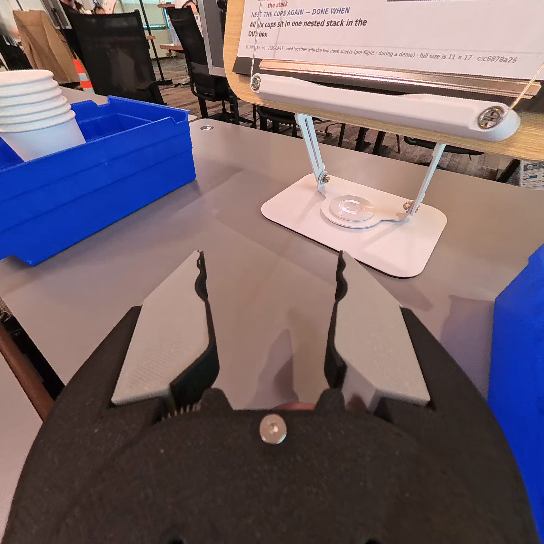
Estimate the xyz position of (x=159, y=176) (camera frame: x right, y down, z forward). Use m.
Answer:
(-0.172, -0.145, 0.349)

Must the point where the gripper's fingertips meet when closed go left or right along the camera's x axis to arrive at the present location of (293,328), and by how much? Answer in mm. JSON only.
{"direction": "right", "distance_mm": 20}

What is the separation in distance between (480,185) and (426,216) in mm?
161

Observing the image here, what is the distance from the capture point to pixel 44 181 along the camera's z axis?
23.9 cm

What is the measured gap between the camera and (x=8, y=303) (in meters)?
0.24

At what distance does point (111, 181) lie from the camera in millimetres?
295

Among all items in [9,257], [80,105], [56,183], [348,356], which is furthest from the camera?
[80,105]

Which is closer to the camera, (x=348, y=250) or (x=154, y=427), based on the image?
(x=154, y=427)

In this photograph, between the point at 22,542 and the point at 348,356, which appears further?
the point at 348,356

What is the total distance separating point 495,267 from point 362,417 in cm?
31.2

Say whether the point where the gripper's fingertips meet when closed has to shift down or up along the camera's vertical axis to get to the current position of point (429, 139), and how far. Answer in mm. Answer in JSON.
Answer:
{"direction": "up", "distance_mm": 86}

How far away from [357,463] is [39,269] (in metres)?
0.37

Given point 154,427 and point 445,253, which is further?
point 445,253

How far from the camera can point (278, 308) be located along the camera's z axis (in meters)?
0.23

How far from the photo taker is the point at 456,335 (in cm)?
20.4

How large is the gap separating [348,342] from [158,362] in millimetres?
59

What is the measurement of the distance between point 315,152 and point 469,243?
0.751ft

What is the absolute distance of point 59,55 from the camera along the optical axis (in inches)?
110.21

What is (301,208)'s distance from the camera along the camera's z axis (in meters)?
0.34

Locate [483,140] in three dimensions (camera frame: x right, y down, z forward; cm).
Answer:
(13.9, -8.7, 15.0)

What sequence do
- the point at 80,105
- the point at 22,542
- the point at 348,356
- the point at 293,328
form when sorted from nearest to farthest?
the point at 22,542 < the point at 348,356 < the point at 293,328 < the point at 80,105

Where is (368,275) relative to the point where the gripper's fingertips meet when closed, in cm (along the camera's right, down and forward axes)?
(4.6, 1.6, -4.5)

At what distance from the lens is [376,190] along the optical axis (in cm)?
37.0

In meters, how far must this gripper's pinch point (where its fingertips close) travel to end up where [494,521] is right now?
0.13

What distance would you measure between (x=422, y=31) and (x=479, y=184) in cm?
33.7

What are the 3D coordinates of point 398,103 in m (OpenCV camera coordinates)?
(0.087, -0.116, 0.157)

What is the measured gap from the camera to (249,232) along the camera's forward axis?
0.31 metres
